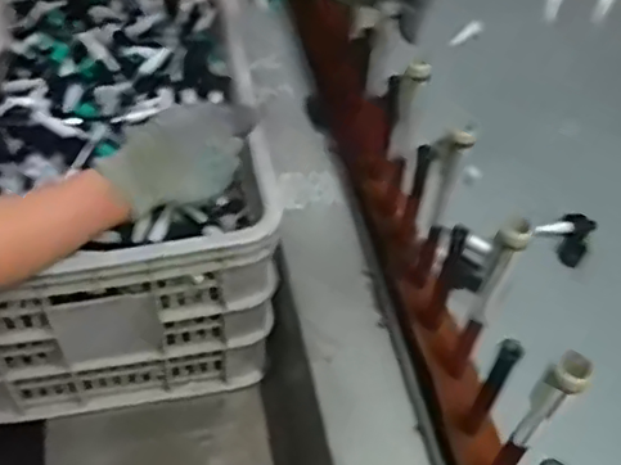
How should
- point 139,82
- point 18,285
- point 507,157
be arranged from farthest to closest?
1. point 507,157
2. point 139,82
3. point 18,285

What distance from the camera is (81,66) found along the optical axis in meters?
0.85

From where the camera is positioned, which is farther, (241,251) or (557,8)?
(557,8)

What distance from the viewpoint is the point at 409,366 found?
746 millimetres

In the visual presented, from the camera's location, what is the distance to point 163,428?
0.90 m

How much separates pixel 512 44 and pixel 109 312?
71.1 cm

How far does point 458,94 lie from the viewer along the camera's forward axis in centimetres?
106.5

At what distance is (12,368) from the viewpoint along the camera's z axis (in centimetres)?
79.3

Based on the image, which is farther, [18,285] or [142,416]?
[142,416]

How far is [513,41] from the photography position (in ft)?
3.67

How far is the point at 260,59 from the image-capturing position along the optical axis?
3.481ft

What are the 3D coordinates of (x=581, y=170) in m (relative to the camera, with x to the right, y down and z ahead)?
(0.364, -0.084, 1.020)

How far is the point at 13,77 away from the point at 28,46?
0.04 meters

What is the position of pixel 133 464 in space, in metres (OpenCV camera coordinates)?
(-0.206, 0.270, 0.883)

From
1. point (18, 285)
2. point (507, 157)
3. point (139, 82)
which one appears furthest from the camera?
point (507, 157)

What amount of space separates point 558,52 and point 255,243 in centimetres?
64.3

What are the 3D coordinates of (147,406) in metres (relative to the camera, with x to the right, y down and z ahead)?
(-0.193, 0.206, 0.900)

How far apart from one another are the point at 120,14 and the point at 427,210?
0.47m

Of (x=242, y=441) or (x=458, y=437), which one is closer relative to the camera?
(x=458, y=437)

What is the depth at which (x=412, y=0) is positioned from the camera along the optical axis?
74.5 cm

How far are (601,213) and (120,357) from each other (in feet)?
2.04

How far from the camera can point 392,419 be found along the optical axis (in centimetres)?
72.1

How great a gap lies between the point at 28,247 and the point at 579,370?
1.474 feet
